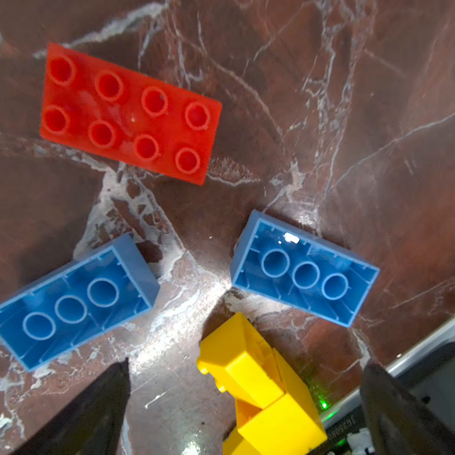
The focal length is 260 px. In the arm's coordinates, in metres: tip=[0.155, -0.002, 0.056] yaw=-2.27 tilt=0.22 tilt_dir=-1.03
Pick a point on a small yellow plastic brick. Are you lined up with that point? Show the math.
Small yellow plastic brick: at (237, 356)
Where the gripper would land: (232, 300)
Offset right in the image ≈ 0.001 m
Offset up in the image ≈ -0.011 m
Image right, in the arm's axes = (cos(yaw), sin(yaw)) = (cos(-2.27), sin(-2.27)) = (-0.644, -0.765)
Image up, in the arm's axes = (-sin(yaw), cos(yaw)) = (0.765, -0.644)
Move = offset right · image right + offset up · image up = 0.001 · (-0.644, -0.765) + (-0.011) · (0.765, -0.644) = (-0.009, 0.006) m
New position = tip + move = (0.155, -0.002) + (-0.009, 0.006) = (0.146, 0.004) m
Length of the move = √((-0.009)² + 0.006²) = 0.011 m
Lined up (within 0.02 m)? 0.011 < 0.02, so yes
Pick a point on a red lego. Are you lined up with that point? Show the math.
Red lego: at (113, 112)
Where the gripper would land: (232, 300)
Offset right in the image ≈ -0.045 m
Offset up in the image ≈ 0.089 m
Image right, in the arm's axes = (cos(yaw), sin(yaw)) = (cos(-2.27), sin(-2.27)) = (-0.644, -0.765)
Image up, in the arm's axes = (-sin(yaw), cos(yaw)) = (0.765, -0.644)
Move = offset right · image right + offset up · image up = -0.045 · (-0.644, -0.765) + 0.089 · (0.765, -0.644) = (0.097, -0.023) m
New position = tip + move = (0.155, -0.002) + (0.097, -0.023) = (0.252, -0.025) m
Length of the move = √(0.097² + (-0.023)²) = 0.100 m
Lined up (within 0.02 m)? 0.100 ≥ 0.02, so no
